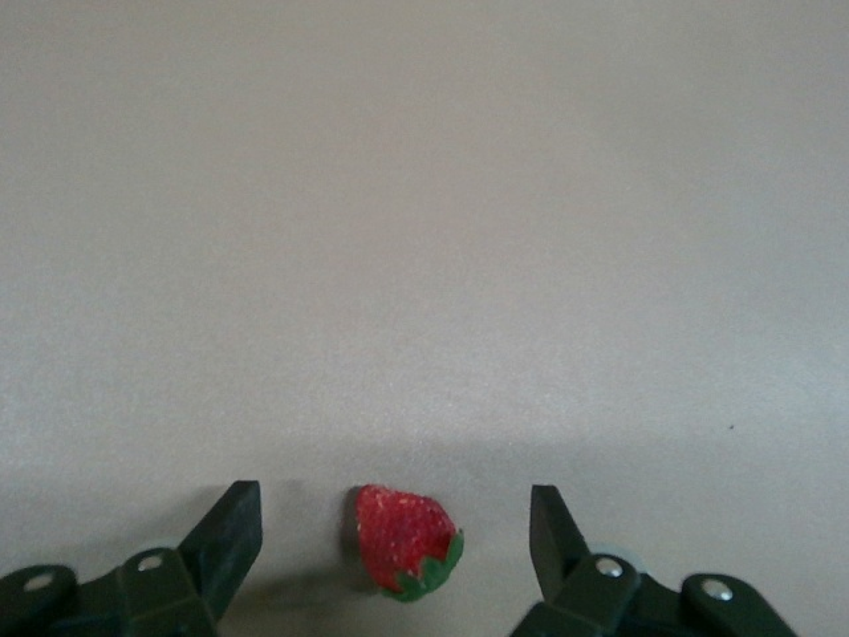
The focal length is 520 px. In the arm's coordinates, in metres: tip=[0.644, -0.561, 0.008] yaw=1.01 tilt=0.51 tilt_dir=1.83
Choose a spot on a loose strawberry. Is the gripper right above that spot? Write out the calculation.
Loose strawberry: at (406, 542)
Spot straight below the gripper: (396, 518)
Error right in the image ≈ -0.001 m
Error up in the image ≈ -0.006 m
Image right, in the arm's axes = (cos(yaw), sin(yaw)) = (cos(1.01), sin(1.01)) = (0.532, 0.847)
Image up, in the arm's axes = (-sin(yaw), cos(yaw)) = (-0.847, 0.532)
Move = error right × image right + error up × image up = -0.001 × (0.532, 0.847) + (-0.006) × (-0.847, 0.532) = (0.005, -0.004) m
New position = tip + move = (0.644, -0.561) + (0.005, -0.004) = (0.649, -0.565) m
Length of the move = √(0.005² + (-0.004)²) = 0.006 m
Lined up (within 0.02 m)? 0.006 < 0.02, so yes
